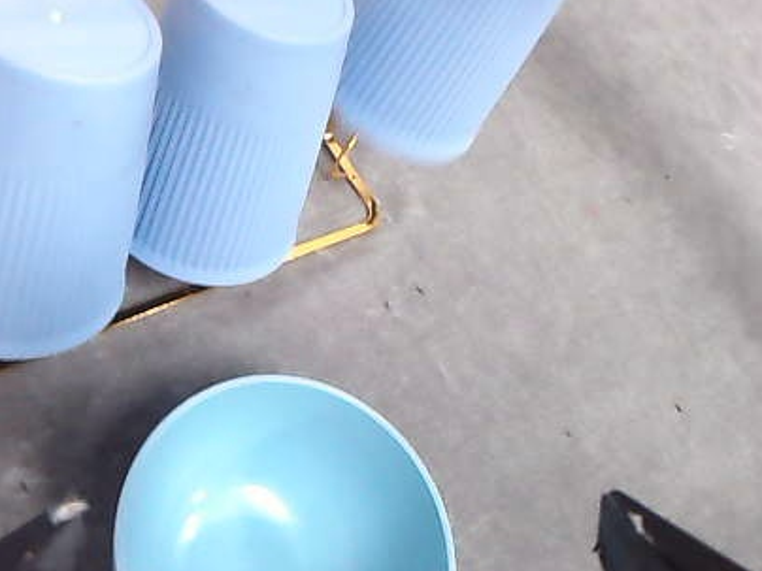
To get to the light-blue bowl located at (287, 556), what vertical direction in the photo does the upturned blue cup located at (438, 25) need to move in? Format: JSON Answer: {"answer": "down"}
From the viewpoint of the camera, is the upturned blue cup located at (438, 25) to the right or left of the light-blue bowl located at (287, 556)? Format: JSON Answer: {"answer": "right"}
